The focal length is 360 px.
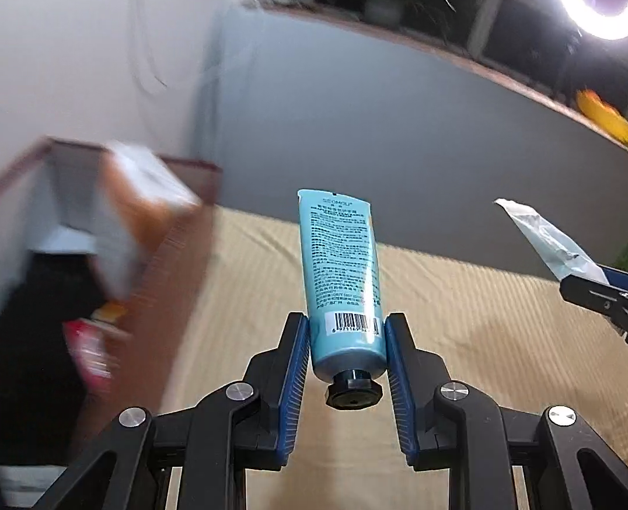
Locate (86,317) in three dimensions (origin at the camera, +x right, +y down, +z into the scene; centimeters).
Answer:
(-15.3, 4.4, 20.1)

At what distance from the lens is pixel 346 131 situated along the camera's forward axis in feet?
2.179

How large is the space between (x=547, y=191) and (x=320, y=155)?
52.3cm

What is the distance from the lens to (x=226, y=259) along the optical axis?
0.350 meters

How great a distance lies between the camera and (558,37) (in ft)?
3.170

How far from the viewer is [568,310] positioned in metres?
0.386

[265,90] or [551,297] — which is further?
[265,90]

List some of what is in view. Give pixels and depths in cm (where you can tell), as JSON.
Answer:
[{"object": "light blue tube", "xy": [339, 275], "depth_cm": 13.2}, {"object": "dark red box", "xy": [173, 263]}, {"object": "pale carton", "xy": [138, 216], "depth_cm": 20.3}, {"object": "black cap", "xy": [354, 388], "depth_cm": 10.8}, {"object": "tan ribbed cloth", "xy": [471, 339], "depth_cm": 32.3}, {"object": "white packet", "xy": [547, 240], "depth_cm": 21.8}]

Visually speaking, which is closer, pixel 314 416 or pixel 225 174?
pixel 314 416

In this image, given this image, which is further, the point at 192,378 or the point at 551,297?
the point at 551,297

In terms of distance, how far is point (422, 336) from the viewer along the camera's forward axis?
1.044 ft

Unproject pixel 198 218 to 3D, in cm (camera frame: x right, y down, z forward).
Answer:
(-7.9, -2.4, 23.2)

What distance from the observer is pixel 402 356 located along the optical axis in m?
0.096

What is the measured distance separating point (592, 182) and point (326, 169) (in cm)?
63.4

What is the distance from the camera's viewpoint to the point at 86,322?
0.195 m

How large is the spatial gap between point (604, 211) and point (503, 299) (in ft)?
1.995

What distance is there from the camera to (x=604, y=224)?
698 mm

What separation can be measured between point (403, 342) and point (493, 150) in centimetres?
67.8
